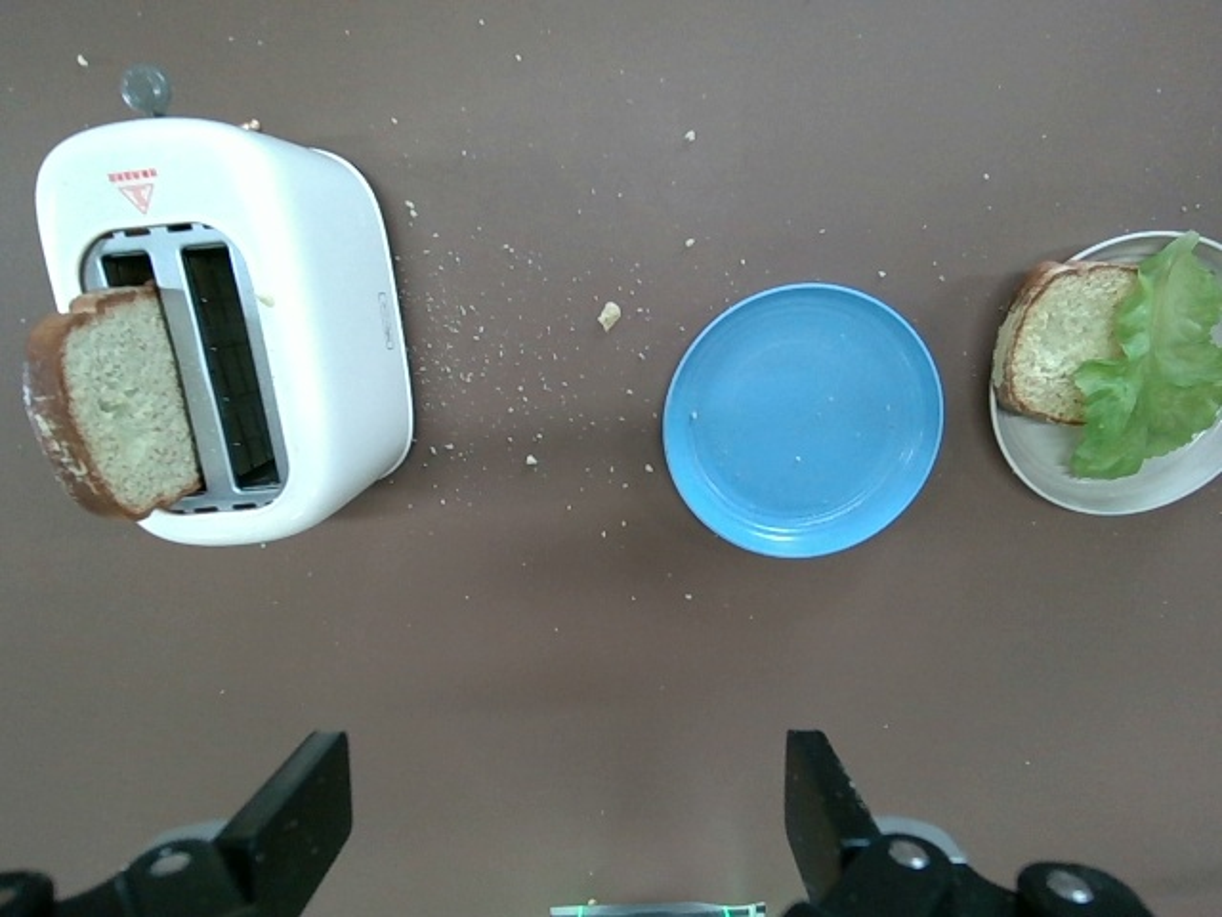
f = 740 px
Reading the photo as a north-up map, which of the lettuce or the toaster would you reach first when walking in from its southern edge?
the lettuce

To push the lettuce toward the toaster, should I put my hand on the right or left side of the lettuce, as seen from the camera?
right

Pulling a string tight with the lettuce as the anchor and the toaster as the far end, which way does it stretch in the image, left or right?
left

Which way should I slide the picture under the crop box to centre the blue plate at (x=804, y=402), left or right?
left

